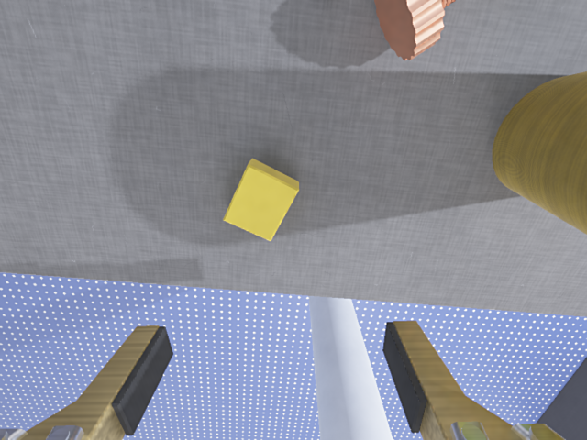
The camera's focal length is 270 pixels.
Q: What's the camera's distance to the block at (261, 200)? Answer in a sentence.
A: That's 12.3 centimeters.
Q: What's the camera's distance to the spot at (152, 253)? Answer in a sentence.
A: That's 15.2 centimeters.
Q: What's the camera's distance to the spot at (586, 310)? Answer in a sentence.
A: That's 16.9 centimeters.
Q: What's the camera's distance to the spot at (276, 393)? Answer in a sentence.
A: That's 123.2 centimeters.
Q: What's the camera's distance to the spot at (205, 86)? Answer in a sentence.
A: That's 11.8 centimeters.
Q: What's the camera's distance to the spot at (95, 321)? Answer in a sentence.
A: That's 105.2 centimeters.
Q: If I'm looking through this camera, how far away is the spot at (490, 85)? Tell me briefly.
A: Estimated at 11.8 centimeters.
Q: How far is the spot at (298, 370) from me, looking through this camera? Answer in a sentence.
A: That's 116.9 centimeters.
